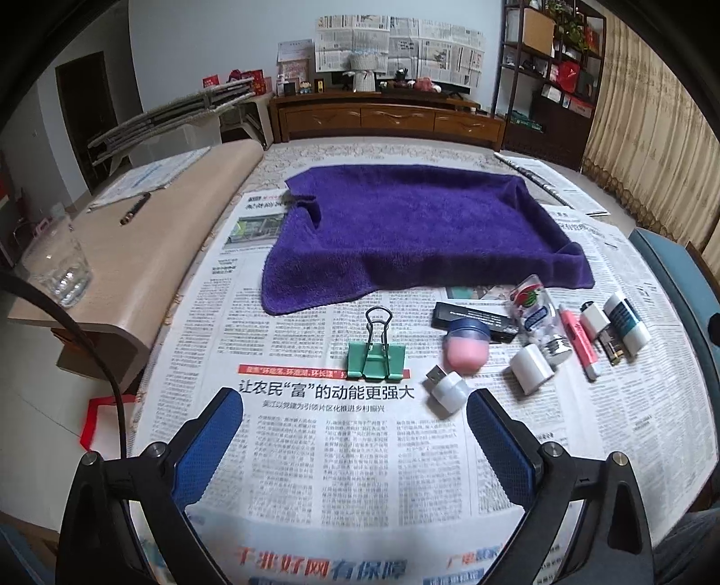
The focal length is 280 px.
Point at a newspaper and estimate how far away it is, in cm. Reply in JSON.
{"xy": [338, 478], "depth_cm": 15.6}
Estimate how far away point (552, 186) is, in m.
0.447
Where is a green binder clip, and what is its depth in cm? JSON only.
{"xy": [381, 360], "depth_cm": 19.7}
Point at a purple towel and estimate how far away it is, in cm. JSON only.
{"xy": [361, 230], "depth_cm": 30.8}
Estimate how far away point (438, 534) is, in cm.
12.8
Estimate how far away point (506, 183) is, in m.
0.362
